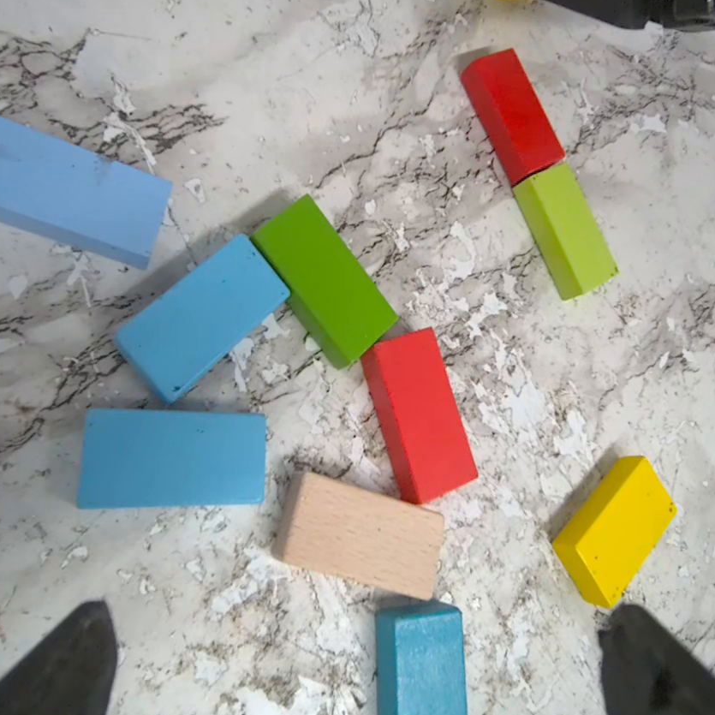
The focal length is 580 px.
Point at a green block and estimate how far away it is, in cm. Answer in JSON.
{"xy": [338, 301], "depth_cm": 22.3}
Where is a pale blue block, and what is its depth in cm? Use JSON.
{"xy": [35, 184], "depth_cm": 18.7}
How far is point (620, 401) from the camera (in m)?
0.293
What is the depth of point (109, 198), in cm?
19.6
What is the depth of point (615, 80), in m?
0.353
